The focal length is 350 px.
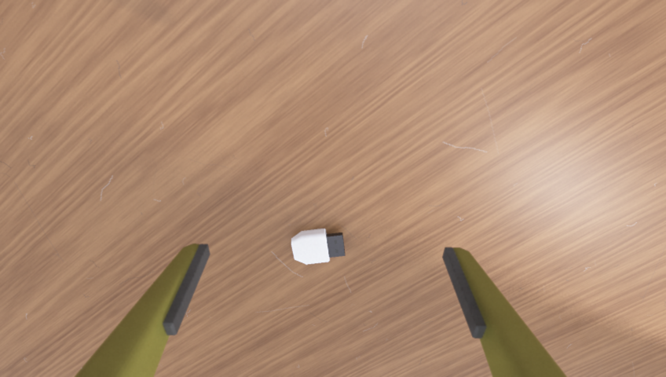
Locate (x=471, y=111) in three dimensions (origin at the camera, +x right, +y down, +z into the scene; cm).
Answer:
(6.5, -3.6, 16.3)

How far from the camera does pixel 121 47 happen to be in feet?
0.474

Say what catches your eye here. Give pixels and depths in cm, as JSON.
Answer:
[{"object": "plug", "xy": [317, 246], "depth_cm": 18.6}]

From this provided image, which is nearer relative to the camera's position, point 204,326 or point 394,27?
point 394,27

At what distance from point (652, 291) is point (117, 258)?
0.327 metres

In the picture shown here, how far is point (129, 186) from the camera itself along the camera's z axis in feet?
0.571

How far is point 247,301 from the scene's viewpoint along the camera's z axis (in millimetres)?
213

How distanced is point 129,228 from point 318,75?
0.128 meters

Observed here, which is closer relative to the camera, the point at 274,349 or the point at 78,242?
the point at 78,242

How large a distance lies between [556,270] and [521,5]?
0.154 meters

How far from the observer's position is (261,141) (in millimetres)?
166

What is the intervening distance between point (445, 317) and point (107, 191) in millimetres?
210

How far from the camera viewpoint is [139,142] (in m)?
0.164

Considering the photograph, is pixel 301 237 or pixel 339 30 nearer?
pixel 339 30

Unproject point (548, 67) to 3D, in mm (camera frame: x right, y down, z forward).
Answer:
(96, -54, 156)

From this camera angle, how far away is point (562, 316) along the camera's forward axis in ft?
0.759

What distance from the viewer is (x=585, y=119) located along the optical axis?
16.8cm

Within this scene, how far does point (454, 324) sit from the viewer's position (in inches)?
9.08
